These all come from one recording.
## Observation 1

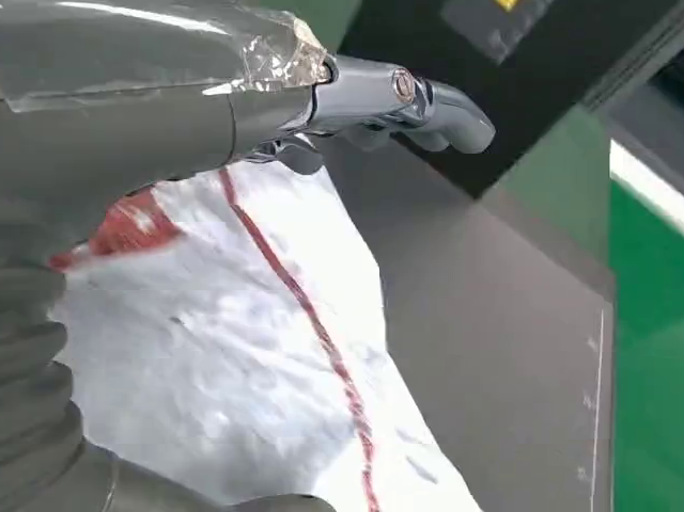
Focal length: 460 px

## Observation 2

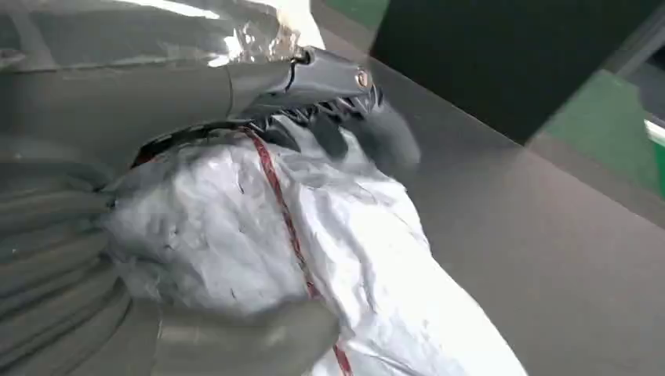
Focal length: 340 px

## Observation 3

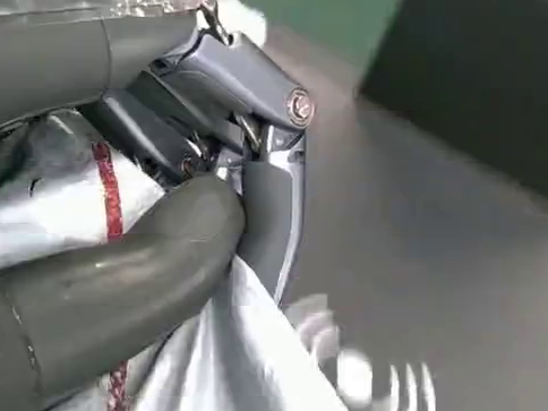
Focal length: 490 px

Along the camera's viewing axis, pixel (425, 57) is 0.253 meters out.
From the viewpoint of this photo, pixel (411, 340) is 0.157 meters away.
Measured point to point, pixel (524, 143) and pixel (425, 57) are 0.066 meters apart.
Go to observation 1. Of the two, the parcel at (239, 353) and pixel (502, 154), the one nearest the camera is the parcel at (239, 353).
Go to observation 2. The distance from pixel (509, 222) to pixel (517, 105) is 0.101 meters.
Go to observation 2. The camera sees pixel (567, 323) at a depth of 0.157 meters.
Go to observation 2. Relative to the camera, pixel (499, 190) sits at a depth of 0.212 meters.
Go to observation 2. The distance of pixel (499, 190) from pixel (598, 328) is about 0.087 meters.
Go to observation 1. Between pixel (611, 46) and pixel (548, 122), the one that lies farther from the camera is pixel (548, 122).
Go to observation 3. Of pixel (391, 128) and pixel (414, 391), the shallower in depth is pixel (414, 391).
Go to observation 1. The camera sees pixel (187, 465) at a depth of 0.159 meters.
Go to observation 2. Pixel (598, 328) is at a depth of 0.161 meters.
